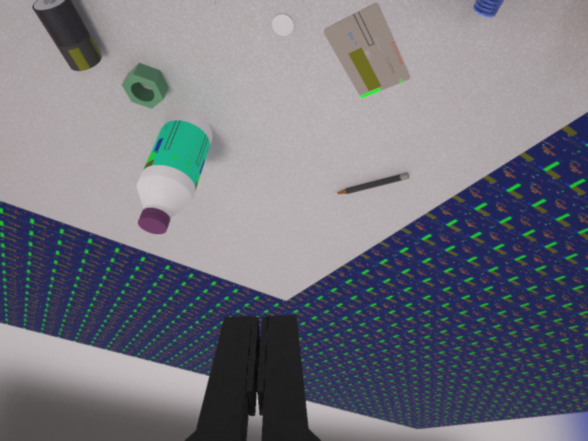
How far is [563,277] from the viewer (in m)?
2.06

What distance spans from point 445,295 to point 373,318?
21.98 inches

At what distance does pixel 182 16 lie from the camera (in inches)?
15.21

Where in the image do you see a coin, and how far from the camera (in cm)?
(282, 24), 37.9 cm

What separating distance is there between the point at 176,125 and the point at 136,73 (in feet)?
0.22

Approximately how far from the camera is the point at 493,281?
7.138 feet

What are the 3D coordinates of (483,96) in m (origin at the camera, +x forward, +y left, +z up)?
(0.418, -0.193, 0.126)

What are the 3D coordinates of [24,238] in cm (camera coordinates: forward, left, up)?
(239.0, 156.5, -10.4)

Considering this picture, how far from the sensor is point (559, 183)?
1.53m

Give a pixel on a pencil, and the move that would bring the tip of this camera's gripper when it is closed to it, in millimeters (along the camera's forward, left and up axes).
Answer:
(374, 184), offset (405, -115, 82)

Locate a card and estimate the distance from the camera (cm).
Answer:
(367, 50), 39.2 cm

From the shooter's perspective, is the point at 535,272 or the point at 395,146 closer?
the point at 395,146

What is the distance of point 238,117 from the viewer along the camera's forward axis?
0.48 m

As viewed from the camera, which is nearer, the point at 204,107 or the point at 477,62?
the point at 477,62

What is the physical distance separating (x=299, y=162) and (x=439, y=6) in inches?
9.35

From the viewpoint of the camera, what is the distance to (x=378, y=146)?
0.49 metres

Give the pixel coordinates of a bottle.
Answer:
[173,170]

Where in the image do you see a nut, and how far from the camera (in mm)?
(142, 92), 455 mm

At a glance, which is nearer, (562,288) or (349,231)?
(349,231)

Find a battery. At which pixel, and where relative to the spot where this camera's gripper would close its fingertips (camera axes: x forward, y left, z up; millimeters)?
[68,33], offset (249, 198, 207)

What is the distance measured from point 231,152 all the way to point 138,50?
158 millimetres

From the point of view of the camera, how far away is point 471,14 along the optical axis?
1.161ft

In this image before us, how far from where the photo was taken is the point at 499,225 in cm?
178.2
